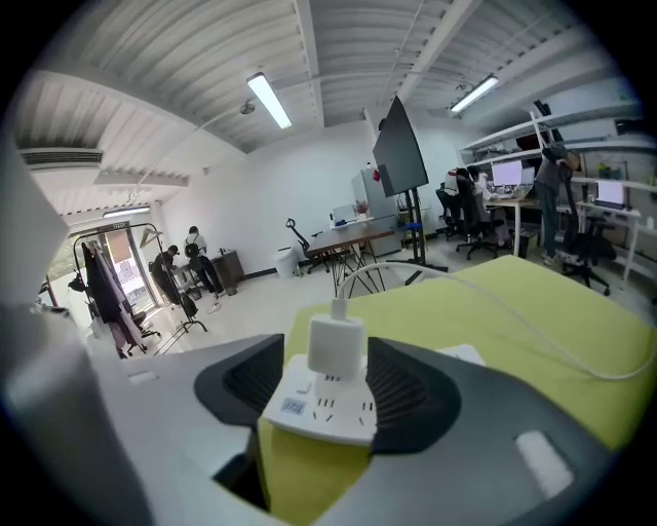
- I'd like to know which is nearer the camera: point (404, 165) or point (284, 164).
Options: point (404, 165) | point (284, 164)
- point (404, 165)
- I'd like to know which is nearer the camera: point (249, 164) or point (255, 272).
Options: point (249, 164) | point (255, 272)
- point (249, 164)
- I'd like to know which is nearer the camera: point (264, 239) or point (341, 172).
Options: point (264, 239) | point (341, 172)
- point (341, 172)
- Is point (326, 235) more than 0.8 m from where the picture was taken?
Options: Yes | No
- Yes
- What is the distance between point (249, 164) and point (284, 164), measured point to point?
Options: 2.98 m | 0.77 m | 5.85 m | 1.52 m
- 0.77 m
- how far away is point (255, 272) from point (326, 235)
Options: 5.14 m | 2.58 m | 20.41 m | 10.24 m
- 2.58 m
